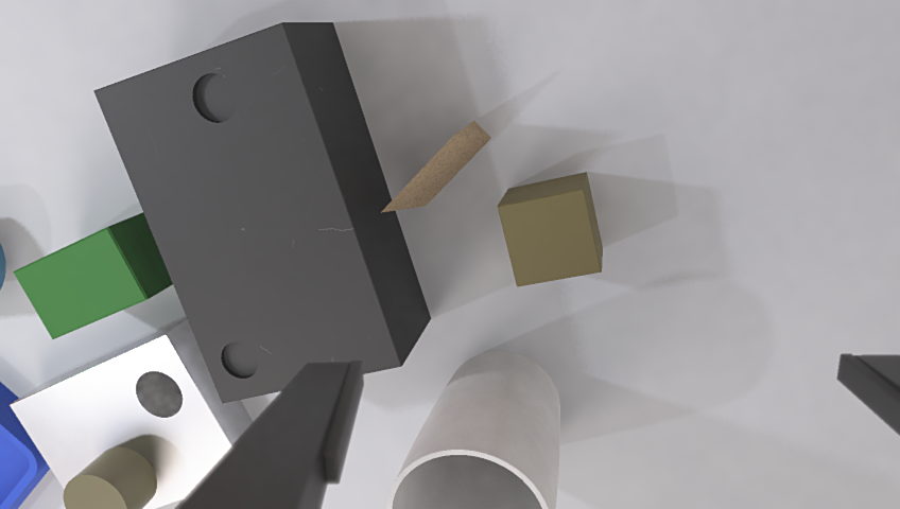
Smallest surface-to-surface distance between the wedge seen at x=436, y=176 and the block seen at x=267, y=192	12 mm
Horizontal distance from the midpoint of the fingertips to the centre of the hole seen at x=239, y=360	232 mm
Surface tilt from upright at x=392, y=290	0°
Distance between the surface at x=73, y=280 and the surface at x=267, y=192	146 mm
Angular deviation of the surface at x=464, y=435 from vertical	0°
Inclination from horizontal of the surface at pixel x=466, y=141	76°
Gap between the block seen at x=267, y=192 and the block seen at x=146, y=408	40 mm
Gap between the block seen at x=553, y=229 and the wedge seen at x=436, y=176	27 mm
